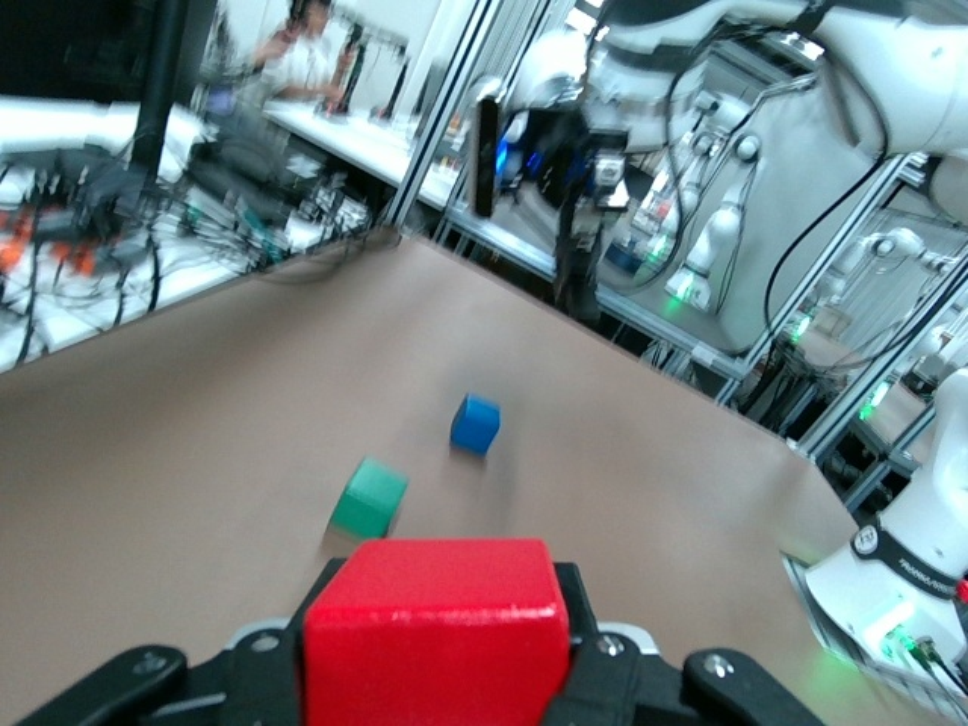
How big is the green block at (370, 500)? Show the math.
Real size ≈ 7.1 cm
Endpoints: (354, 534), (387, 468)
Size in pixels = √((387 − 354)² + (534 − 468)²) = 74 px
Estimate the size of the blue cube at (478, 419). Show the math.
Real size ≈ 6.7 cm
Endpoints: (466, 448), (486, 401)
Size in pixels = √((486 − 466)² + (448 − 401)²) = 51 px
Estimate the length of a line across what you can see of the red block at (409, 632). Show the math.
Real size ≈ 4.9 cm
Endpoints: (304, 632), (567, 632)
Size in pixels = 567 − 304 = 263 px
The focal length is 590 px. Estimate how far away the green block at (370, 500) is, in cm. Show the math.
Depth = focal length × real size / size in pixels = 590 × 7.1 / 74 = 56.6 cm
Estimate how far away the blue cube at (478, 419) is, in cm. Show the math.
Depth = focal length × real size / size in pixels = 590 × 6.7 / 51 = 77.5 cm
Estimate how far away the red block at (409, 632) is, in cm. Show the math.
Depth = focal length × real size / size in pixels = 590 × 4.9 / 263 = 11.0 cm
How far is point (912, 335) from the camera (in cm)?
162.2
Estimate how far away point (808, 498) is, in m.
1.24
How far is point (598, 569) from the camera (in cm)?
68.4
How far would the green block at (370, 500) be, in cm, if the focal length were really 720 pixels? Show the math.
Depth = focal length × real size / size in pixels = 720 × 7.1 / 74 = 69.1 cm
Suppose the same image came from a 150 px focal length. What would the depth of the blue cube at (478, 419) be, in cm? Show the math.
Depth = focal length × real size / size in pixels = 150 × 6.7 / 51 = 19.7 cm
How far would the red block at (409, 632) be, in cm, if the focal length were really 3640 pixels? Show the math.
Depth = focal length × real size / size in pixels = 3640 × 4.9 / 263 = 67.8 cm
